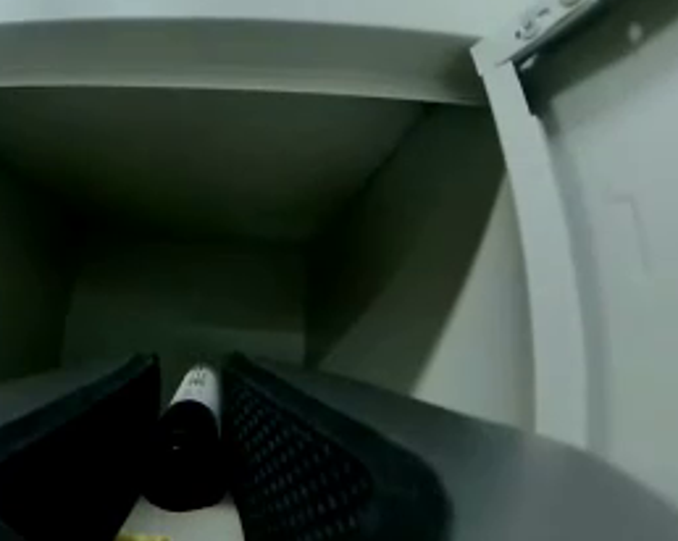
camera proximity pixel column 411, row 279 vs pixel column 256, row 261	pixel column 411, row 279
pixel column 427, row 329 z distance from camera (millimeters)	213
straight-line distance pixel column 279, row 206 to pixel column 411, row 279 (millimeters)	147
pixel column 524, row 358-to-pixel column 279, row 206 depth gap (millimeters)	196
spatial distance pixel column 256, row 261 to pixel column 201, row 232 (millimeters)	86
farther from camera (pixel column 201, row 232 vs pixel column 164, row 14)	pixel column 201, row 232
